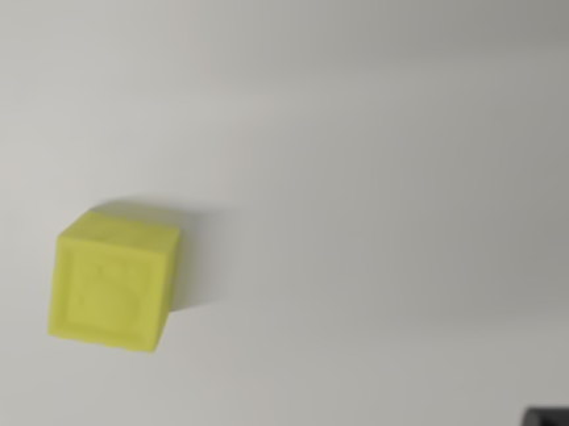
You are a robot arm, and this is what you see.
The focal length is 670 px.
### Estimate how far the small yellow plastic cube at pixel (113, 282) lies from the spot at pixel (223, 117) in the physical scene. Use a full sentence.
The distance separating the spot at pixel (223, 117) and the small yellow plastic cube at pixel (113, 282) is roughly 4.1 inches.

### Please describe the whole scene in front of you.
I see a mostly empty, pale grey surface with soft shadows across it. A yellow block with a raised design on its face rests towards the lower left, and a small part of something dark pokes into the bottom right corner.

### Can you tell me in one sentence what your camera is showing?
A yellow cube with a raised design on one face sits on a plain, pale grey surface.

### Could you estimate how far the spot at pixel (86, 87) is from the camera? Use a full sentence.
Along the camera's viewing axis, the spot at pixel (86, 87) is 13.9 inches out.

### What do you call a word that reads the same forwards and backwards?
A palindrome.

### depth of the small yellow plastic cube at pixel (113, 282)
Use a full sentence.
Along the camera's viewing axis, the small yellow plastic cube at pixel (113, 282) is 12.9 inches out.

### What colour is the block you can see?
It's yellow, with a slightly greenish tint.

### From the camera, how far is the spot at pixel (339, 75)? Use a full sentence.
From the look of it, the spot at pixel (339, 75) is 13.9 inches from the camera.

